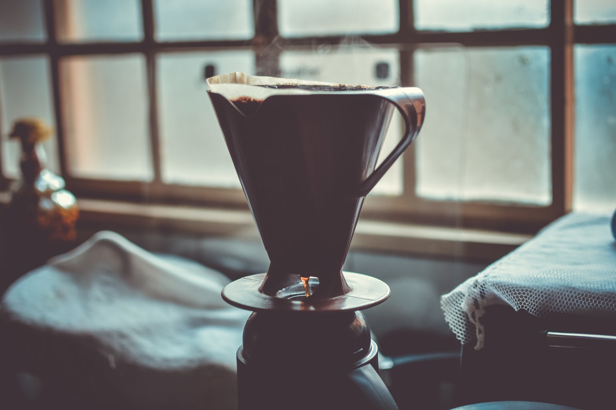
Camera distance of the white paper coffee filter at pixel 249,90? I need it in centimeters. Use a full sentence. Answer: Measured from the camera, the white paper coffee filter at pixel 249,90 is 64.8 cm away.
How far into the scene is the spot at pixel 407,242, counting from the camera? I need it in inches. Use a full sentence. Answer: In camera coordinates, the spot at pixel 407,242 has a depth of 44.5 in.
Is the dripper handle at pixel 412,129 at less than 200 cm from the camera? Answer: Yes
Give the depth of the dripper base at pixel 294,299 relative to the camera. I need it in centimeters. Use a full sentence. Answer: The dripper base at pixel 294,299 has a depth from the camera of 66.4 cm.
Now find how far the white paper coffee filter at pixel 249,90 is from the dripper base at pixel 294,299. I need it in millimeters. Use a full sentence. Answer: distance from the dripper base at pixel 294,299 to the white paper coffee filter at pixel 249,90 is roughly 161 mm
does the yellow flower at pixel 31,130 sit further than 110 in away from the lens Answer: No
